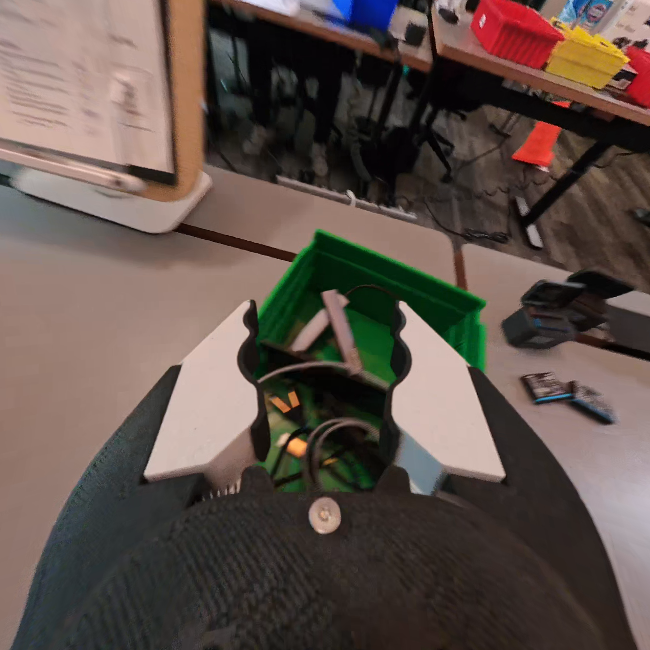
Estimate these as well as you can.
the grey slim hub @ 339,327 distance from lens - 0.317 meters
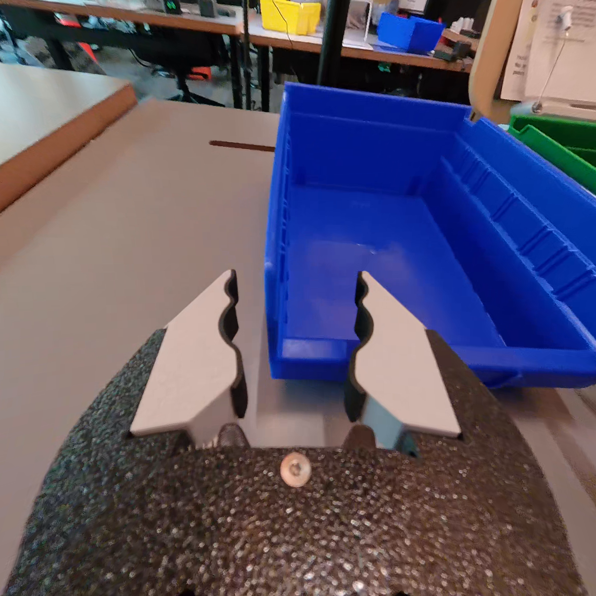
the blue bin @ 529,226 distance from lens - 0.200 meters
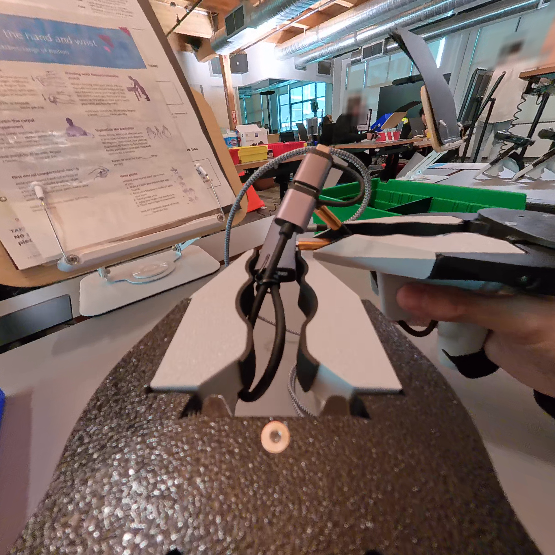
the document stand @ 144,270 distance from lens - 0.435 meters
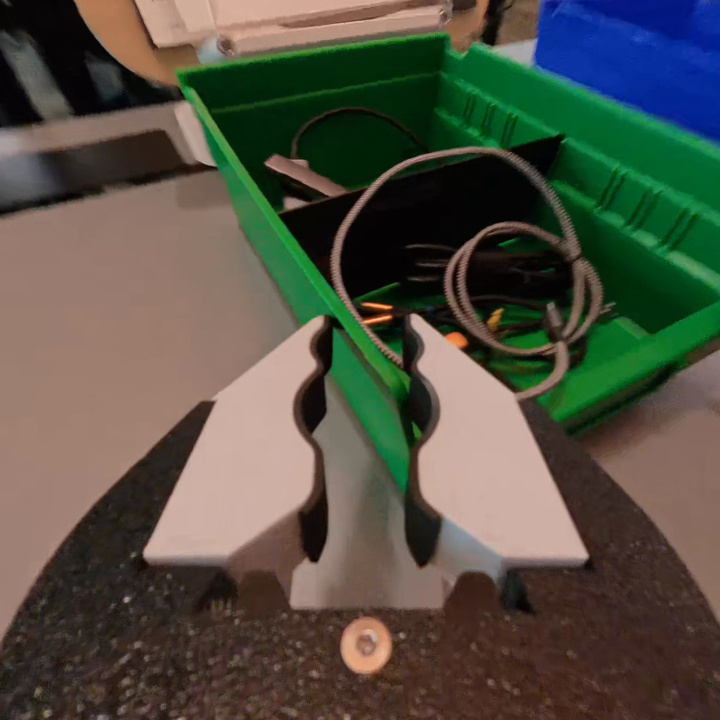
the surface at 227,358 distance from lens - 0.250 meters
